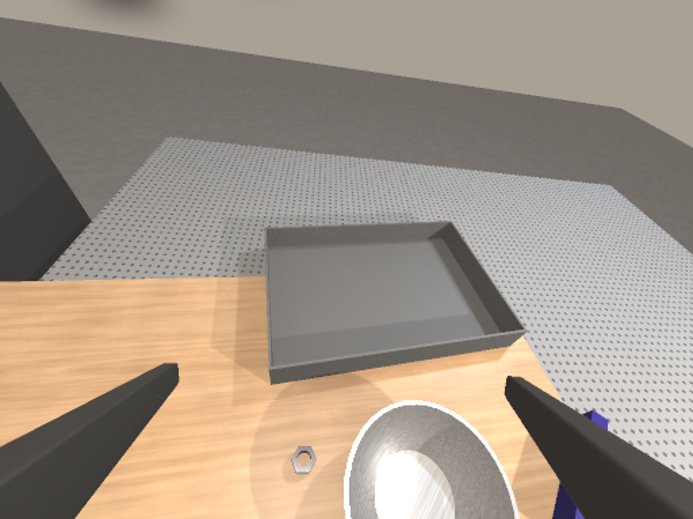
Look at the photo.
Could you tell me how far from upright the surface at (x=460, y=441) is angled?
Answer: 27 degrees
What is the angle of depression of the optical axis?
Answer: 46 degrees
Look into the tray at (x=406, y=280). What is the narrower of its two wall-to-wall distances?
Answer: 6.5 inches
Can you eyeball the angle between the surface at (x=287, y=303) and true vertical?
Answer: 90 degrees
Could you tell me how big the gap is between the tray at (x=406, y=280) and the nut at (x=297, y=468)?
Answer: 2.0 inches
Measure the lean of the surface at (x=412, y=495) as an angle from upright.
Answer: 90 degrees
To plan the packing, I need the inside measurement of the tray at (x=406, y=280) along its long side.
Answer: 9.6 inches
